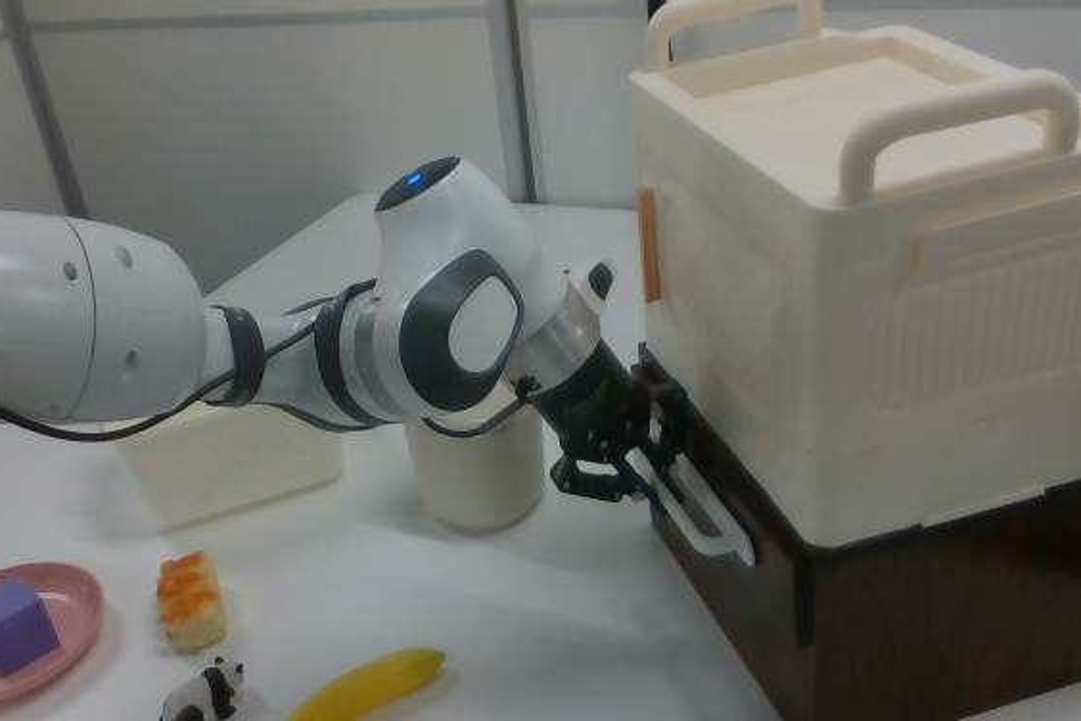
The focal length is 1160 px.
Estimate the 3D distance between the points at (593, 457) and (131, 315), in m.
0.44
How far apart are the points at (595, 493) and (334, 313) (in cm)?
27.1
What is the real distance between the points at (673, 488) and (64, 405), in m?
0.53
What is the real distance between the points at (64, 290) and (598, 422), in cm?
43.4
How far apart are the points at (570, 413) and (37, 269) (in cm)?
42.7
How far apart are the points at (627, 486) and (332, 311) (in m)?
0.29
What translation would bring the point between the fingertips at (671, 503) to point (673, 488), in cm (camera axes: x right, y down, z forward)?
-0.2, -1.3, -2.1
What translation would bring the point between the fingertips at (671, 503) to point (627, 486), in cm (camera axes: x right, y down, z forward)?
-4.1, -1.5, -2.9
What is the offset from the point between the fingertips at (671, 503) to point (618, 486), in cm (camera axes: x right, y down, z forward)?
-4.9, -1.5, -3.1
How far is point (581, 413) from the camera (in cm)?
87.9
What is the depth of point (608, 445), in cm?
91.8
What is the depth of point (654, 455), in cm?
94.2
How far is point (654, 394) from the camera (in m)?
0.93
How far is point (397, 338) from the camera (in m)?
0.74
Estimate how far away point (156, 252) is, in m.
0.61
